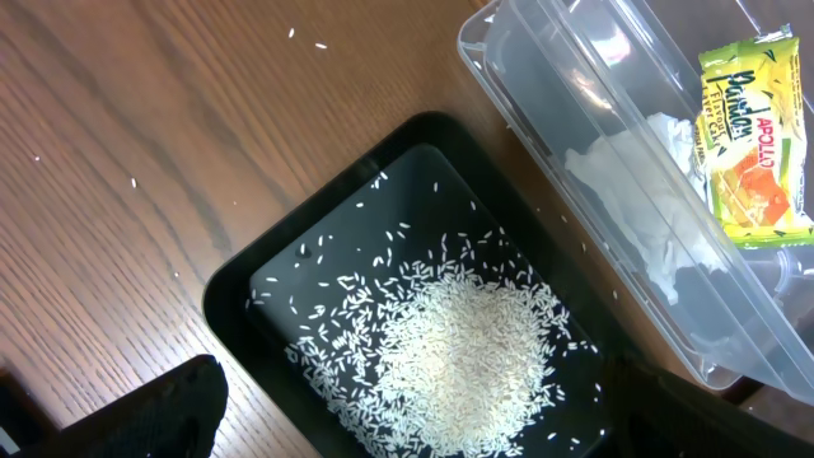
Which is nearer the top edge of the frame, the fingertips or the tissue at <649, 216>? the tissue at <649, 216>
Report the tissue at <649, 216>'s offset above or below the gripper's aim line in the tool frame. down 27 mm
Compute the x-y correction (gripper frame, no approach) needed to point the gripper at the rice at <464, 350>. right 37 mm; down 122 mm
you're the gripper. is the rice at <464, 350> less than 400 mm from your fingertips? yes
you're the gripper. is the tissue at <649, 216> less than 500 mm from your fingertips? yes
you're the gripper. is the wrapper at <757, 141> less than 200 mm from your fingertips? no
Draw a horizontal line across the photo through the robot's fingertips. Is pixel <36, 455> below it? yes
